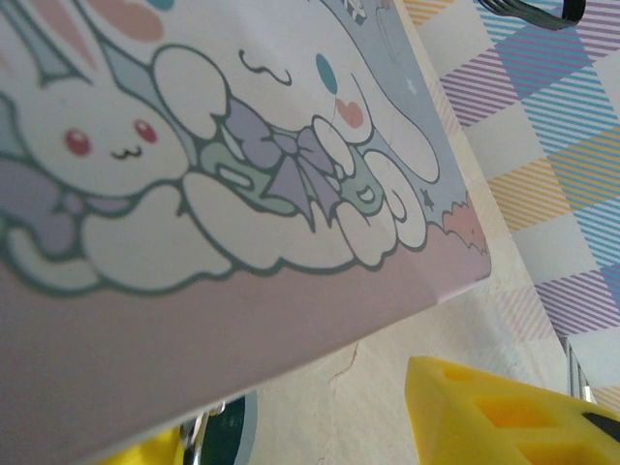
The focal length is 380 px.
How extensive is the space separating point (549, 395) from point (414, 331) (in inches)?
5.95

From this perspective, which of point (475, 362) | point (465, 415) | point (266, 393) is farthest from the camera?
point (475, 362)

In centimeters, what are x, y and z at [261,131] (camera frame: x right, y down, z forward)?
(-0.8, -1.8, 6.6)

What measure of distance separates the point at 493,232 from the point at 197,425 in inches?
17.75

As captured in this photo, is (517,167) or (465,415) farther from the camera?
(517,167)

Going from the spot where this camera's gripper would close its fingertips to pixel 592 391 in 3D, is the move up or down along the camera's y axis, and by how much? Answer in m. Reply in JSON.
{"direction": "down", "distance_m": 0.205}

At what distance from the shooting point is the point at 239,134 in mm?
63

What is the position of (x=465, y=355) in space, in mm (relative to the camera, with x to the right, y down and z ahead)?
(111, 84, 260)

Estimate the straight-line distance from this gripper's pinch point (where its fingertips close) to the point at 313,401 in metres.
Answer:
0.06

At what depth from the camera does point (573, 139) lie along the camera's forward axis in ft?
1.70

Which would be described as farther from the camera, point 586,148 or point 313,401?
point 586,148

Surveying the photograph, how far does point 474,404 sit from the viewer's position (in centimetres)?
6.7

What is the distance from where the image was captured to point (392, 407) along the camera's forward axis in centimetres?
17.6

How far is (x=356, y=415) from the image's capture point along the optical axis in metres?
0.15

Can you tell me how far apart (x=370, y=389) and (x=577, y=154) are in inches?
20.69

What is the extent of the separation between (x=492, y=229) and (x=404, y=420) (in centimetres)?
34.4

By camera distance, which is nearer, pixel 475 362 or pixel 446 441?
pixel 446 441

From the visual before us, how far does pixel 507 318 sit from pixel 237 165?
1.259 ft

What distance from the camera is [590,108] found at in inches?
19.73

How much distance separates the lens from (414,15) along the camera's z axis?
1.945 ft

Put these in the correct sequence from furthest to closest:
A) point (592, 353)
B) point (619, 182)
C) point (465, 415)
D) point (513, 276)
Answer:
point (592, 353)
point (619, 182)
point (513, 276)
point (465, 415)

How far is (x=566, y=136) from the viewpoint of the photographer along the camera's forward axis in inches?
20.55

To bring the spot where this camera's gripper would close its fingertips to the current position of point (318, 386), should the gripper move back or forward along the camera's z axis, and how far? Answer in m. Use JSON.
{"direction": "forward", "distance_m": 0.053}

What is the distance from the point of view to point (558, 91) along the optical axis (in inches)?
20.31

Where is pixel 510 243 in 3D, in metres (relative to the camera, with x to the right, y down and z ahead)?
(0.272, 0.013, 0.499)

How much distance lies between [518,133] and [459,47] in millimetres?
156

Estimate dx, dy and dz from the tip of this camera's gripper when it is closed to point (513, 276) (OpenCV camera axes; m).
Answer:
(0.250, 0.016, 0.360)
